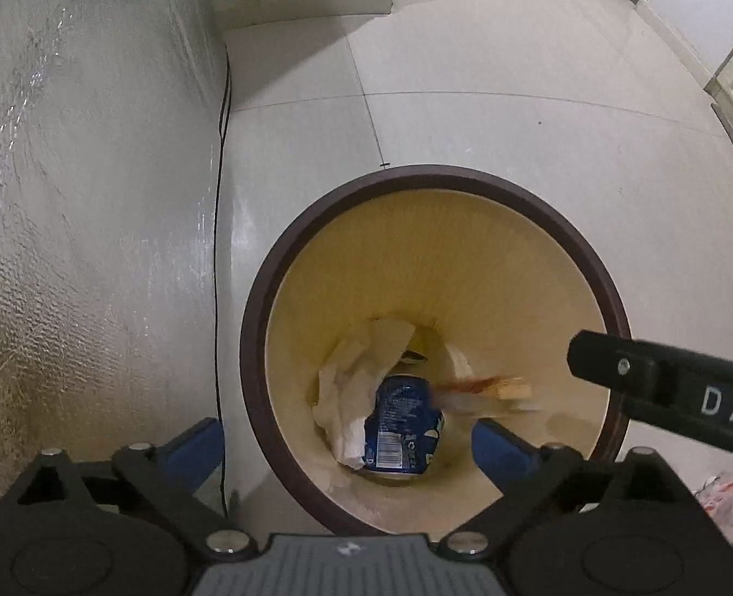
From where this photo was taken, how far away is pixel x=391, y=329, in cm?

45.2 centimetres

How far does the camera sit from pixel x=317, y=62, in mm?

663 millimetres

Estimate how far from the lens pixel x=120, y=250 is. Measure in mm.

255 millimetres

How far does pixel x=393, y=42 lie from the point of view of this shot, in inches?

27.7 inches

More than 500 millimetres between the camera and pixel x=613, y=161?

Yep

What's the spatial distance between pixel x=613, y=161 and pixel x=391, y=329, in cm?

56.4 centimetres

